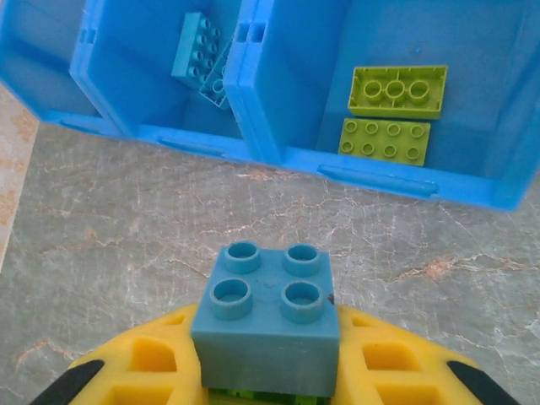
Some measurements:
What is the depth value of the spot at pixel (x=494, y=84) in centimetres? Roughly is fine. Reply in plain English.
Maybe 23 cm.
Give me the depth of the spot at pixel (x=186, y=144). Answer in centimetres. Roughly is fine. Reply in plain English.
Somewhere near 28 cm.
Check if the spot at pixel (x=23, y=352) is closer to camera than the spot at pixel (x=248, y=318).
No.
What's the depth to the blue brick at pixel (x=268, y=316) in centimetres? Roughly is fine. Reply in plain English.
Roughly 7 cm.
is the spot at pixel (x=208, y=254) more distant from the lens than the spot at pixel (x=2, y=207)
No.
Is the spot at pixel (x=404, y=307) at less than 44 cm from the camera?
Yes.
